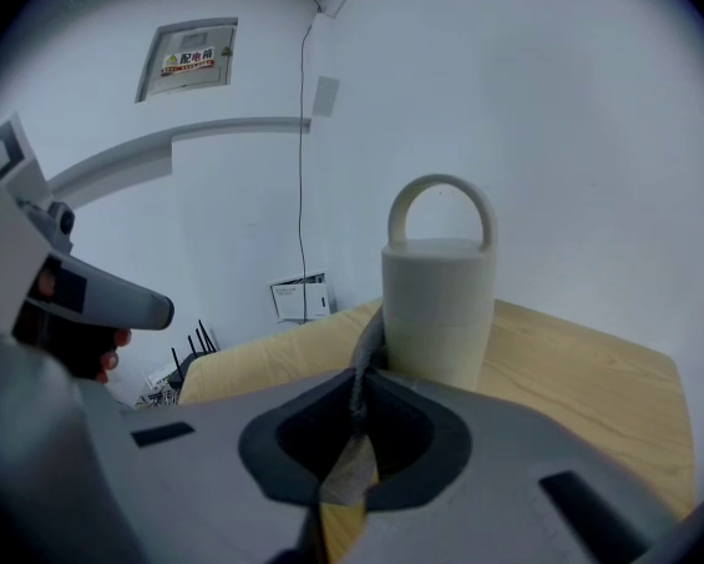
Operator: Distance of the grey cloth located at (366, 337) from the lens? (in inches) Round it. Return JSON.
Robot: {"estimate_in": 5}
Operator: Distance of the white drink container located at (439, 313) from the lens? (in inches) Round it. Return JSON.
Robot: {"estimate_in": 3}
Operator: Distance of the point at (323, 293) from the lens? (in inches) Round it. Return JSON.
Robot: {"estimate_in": 34}
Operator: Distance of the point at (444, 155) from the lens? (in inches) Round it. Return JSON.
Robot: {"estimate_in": 14}
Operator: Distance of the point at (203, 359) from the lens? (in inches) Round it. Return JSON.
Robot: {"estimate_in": 11}
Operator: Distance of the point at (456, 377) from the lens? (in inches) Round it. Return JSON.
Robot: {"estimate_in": 4}
